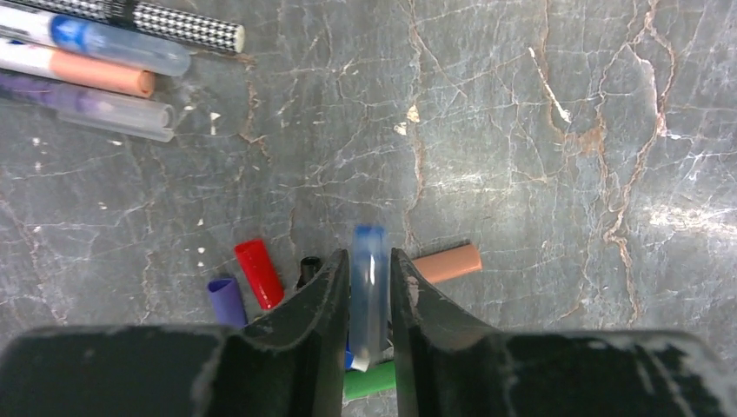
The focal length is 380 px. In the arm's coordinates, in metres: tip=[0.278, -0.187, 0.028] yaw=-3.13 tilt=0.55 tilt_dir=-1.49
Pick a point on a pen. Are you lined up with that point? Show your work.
Pen: at (82, 36)
Spot straight below the gripper: (369, 256)
Gap right in the image: about -0.097 m
Gap up in the image: about 0.080 m
Image right, in the arm's axes = (cos(yaw), sin(yaw)) = (cos(-3.13), sin(-3.13)) = (-1.000, -0.012)
Image up, in the arm's axes = (-sin(yaw), cos(yaw)) = (0.012, -1.000)
Move = gap right * image right + gap up * image up = -0.097 * (-1.000, -0.012) + 0.080 * (0.012, -1.000) = (0.098, -0.079) m
New position = tip + move = (0.278, -0.187) + (0.098, -0.079) = (0.376, -0.266) m
Length of the move = sqrt(0.098^2 + (-0.079)^2) = 0.126 m
Lined up (within 0.02 m)? 0.126 >= 0.02, so no
